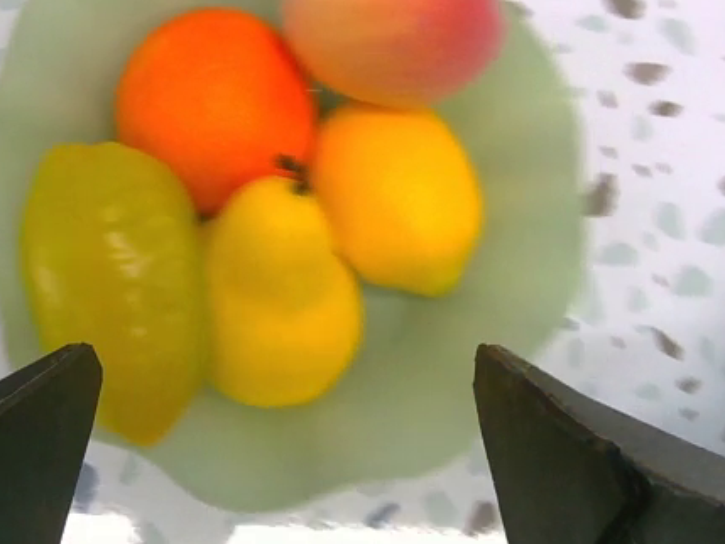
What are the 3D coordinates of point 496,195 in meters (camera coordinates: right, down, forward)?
(0.055, -0.032, 0.274)

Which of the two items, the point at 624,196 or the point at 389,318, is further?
the point at 624,196

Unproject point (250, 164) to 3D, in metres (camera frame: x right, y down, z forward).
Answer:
(-0.038, -0.036, 0.220)

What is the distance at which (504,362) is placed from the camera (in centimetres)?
12.9

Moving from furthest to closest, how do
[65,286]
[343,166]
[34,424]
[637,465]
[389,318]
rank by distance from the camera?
[389,318] → [343,166] → [65,286] → [34,424] → [637,465]

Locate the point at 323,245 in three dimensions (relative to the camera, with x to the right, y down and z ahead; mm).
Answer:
(-13, -9, 217)

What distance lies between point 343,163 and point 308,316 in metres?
0.060

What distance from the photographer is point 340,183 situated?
0.242m

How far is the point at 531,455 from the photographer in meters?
0.112

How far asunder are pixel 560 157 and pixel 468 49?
0.225 feet

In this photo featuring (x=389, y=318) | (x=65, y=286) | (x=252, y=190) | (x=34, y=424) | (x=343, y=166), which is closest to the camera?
(x=34, y=424)

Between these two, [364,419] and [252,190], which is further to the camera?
[364,419]

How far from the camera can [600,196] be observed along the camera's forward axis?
1.073ft

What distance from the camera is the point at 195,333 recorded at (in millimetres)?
207

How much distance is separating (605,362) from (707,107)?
142mm

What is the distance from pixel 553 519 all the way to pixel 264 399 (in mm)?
146

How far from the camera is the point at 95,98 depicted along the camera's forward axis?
235 mm

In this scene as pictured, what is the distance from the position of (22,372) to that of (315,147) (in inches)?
6.08

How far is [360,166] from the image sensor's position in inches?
9.44

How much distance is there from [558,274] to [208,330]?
135 millimetres

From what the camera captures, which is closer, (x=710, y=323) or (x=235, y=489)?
(x=235, y=489)

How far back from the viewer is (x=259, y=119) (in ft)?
0.721

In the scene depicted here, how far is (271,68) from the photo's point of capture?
225 mm
